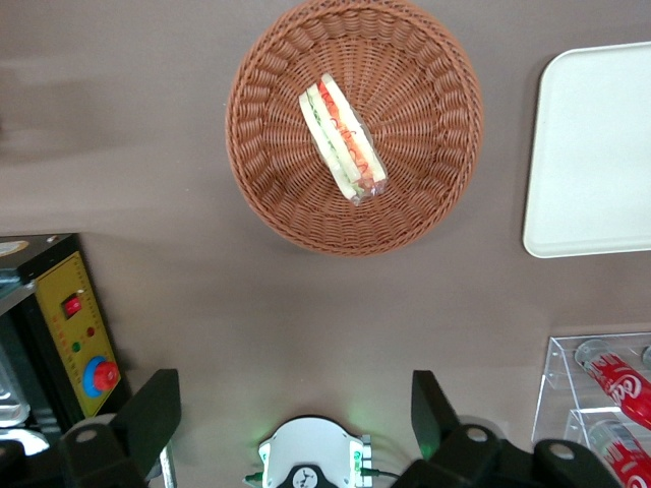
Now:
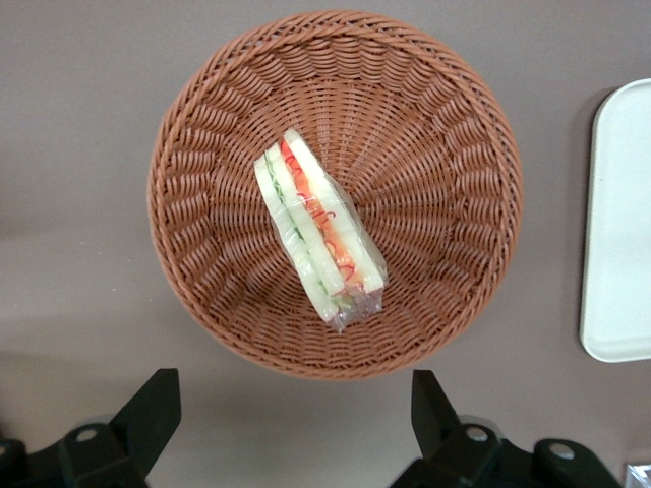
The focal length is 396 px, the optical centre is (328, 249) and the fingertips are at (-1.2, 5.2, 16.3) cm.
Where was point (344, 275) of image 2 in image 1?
[361, 170]
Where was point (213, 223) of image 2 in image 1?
[264, 141]
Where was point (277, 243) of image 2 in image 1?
[310, 157]
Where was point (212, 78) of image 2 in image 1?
[277, 35]
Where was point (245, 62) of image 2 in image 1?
[300, 24]
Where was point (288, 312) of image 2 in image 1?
[314, 210]
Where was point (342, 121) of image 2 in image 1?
[362, 69]
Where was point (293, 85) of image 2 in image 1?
[328, 42]
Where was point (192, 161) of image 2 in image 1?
[256, 93]
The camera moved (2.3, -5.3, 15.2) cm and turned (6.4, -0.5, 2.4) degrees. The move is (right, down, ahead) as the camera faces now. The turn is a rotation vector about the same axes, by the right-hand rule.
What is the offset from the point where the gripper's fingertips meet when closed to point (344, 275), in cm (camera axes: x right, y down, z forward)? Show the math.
Same point in image 1: (361, 170)
Lens distortion: small
Corrected for the turn = (361, 170) rotated by (-6.4, 0.5, -2.4) degrees = (362, 214)
Disparity in y = 214 - 275 = -61 px
Pixels from centre = 214 - 249 = -35 px
Depth = (focal length * move down - pixels from centre * move ahead) / disparity = (396 * (-5.3) - (-35) * 15.2) / (-61) = (-2098.8 - (-532)) / (-61) = -1566.8 / (-61) = 25.7 cm
Right of the camera = (x - centre x) * depth / focal length = (344 - 328) * 25.7 / 396 = 1.0 cm
Down from the camera = (y - centre y) * depth / focal length = (275 - 249) * 25.7 / 396 = 1.7 cm
From the fingertips = (right, down, depth) - fingertips = (1.0, 1.7, 25.7) - (-1.2, 5.2, 16.3) = (2.2, -3.5, 9.4) cm
Would closing now pinch that exact spot? no
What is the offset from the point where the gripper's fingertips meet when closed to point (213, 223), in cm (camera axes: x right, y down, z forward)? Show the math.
Same point in image 1: (264, 141)
Lens distortion: small
Corrected for the turn = (264, 141) rotated by (-6.4, 0.5, -2.4) degrees = (266, 190)
Disparity in x = 266 - 213 = 53 px
Pixels from centre = 266 - 328 = -62 px
Depth = (focal length * move right - pixels from centre * move ahead) / disparity = (396 * 2.3 - (-62) * 15.2) / 53 = (910.8 - (-942.4)) / 53 = 1853.2 / 53 = 35.0 cm
Right of the camera = (x - centre x) * depth / focal length = (213 - 328) * 35.0 / 396 = -10.2 cm
Down from the camera = (y - centre y) * depth / focal length = (223 - 249) * 35.0 / 396 = -2.3 cm
From the fingertips = (right, down, depth) - fingertips = (-10.2, -2.3, 35.0) - (-1.2, 5.2, 16.3) = (-9.0, -7.5, 18.7) cm
Would closing now pinch that exact spot? no
